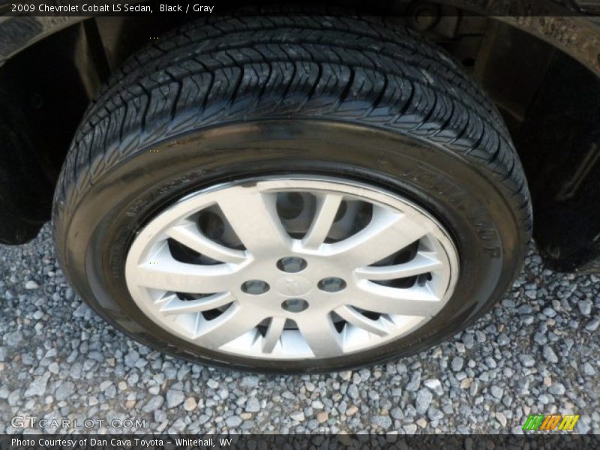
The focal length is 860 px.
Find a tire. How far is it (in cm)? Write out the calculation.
Position in the image: (289, 136)
Edges: (68, 159), (514, 159)
Size in pixels = 514 - 68 = 446 px
Actual size ~ 49.5 cm
Distance from the camera = focal length * actual size / size in pixels = 860 * 49.5 / 446 = 95.4 cm
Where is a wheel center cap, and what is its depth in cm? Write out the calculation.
Position in the image: (293, 286)
Edges: (274, 286), (312, 285)
Size in pixels = sqrt((312 - 274)**2 + (286 - 285)**2) = 38 px
Actual size ~ 4.7 cm
Distance from the camera = focal length * actual size / size in pixels = 860 * 4.7 / 38 = 106.4 cm
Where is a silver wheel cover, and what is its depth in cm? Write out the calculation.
Position in the image: (292, 268)
Edges: (125, 271), (456, 266)
Size in pixels = sqrt((456 - 125)**2 + (271 - 266)**2) = 331 px
Actual size ~ 41.4 cm
Distance from the camera = focal length * actual size / size in pixels = 860 * 41.4 / 331 = 107.6 cm
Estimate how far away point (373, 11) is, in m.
1.036
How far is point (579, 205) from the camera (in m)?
1.155
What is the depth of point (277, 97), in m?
0.909
